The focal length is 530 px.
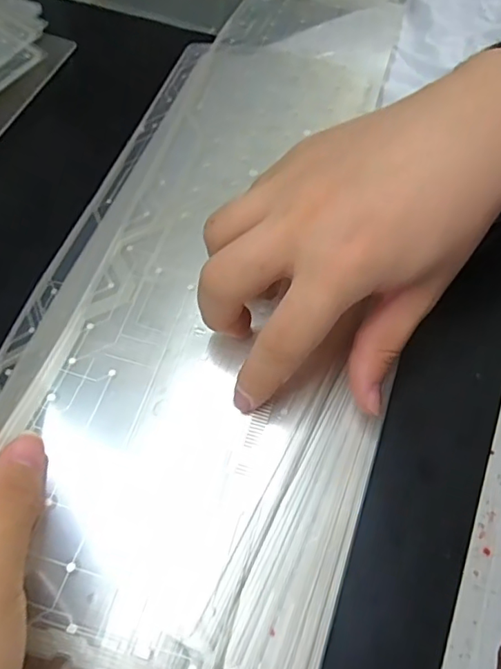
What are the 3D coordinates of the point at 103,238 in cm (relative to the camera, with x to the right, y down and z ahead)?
(-7.7, -5.1, 28.6)

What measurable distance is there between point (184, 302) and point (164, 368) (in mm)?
34

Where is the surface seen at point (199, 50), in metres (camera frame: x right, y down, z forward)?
(-0.034, -0.188, 0.350)

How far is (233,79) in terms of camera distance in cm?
32.4

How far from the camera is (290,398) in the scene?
23.9 cm

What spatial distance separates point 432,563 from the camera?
0.725 ft

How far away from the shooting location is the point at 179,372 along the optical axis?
24.6 cm

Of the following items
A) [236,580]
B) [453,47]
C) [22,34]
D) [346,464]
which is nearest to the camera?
[236,580]

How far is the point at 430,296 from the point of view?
0.215 metres

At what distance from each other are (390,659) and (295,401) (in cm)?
10.6

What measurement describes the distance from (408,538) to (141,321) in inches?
6.07

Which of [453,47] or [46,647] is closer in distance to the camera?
[46,647]

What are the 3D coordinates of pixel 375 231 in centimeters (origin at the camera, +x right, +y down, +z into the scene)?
(4.5, -3.7, 18.8)

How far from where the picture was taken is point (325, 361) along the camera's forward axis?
240 mm

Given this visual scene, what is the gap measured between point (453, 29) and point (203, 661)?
0.396m

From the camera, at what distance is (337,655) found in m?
0.209

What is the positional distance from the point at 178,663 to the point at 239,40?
34.5cm

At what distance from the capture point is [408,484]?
23.4 cm

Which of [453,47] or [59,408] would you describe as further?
[453,47]

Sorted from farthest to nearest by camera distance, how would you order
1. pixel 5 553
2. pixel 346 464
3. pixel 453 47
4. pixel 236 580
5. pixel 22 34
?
pixel 453 47 > pixel 22 34 > pixel 346 464 > pixel 236 580 > pixel 5 553

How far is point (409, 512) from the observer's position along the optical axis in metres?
0.229

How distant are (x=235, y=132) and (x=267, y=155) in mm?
27

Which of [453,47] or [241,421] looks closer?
[241,421]
